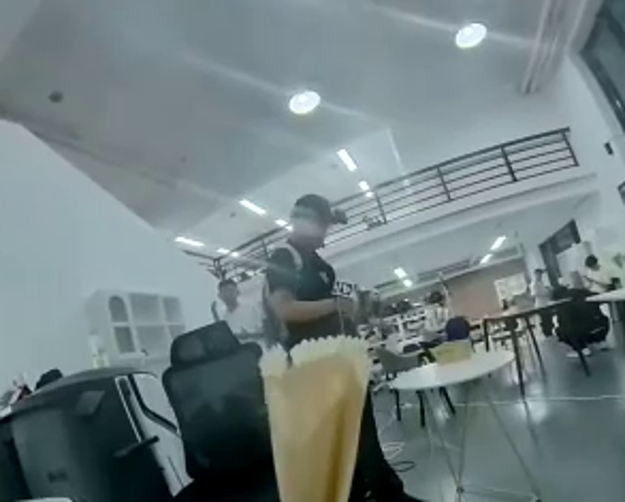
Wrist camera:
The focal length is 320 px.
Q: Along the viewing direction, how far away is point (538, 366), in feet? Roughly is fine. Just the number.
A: 10
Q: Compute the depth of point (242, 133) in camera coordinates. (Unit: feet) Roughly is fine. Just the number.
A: 21
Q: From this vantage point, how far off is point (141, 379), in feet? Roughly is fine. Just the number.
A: 4
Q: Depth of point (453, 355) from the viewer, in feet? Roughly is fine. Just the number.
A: 4
